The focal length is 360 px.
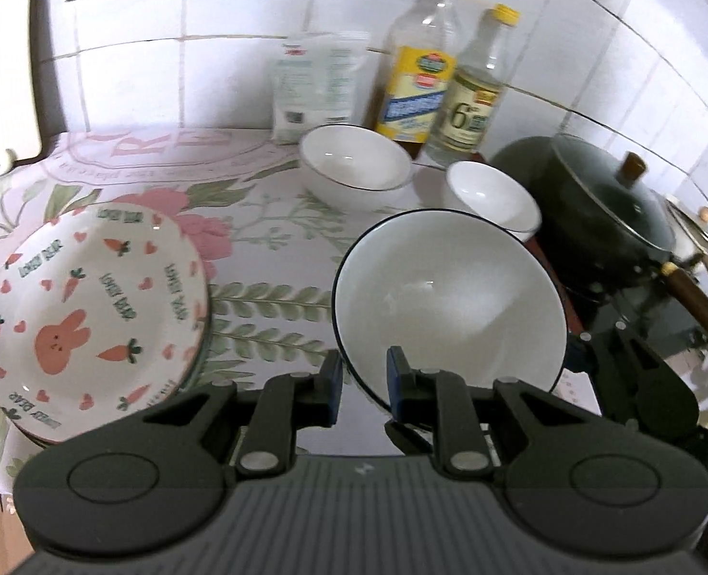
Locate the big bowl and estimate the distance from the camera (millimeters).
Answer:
(449, 304), 190 millimeters

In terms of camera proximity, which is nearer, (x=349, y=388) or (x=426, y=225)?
(x=426, y=225)

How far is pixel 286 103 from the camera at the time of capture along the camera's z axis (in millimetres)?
380

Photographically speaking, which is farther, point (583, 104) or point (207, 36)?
point (583, 104)

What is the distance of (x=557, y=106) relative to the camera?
18.65 inches

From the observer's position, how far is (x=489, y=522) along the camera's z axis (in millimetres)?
45

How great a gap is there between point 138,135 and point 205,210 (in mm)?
189

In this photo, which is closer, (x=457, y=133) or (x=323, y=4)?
(x=323, y=4)

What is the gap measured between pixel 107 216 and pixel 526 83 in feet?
1.866

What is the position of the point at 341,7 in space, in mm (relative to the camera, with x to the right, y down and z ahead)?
(-17, -326, 325)

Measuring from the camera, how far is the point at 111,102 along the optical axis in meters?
0.350

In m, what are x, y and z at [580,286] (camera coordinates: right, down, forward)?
(0.318, 0.000, 0.433)

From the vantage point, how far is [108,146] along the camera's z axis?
0.356 m

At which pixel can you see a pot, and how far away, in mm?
(598, 208), 349 mm

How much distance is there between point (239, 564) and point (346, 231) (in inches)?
13.21

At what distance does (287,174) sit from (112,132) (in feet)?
0.877

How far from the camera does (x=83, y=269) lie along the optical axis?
0.770 ft

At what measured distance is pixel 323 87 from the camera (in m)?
0.377

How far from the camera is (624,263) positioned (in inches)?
14.14
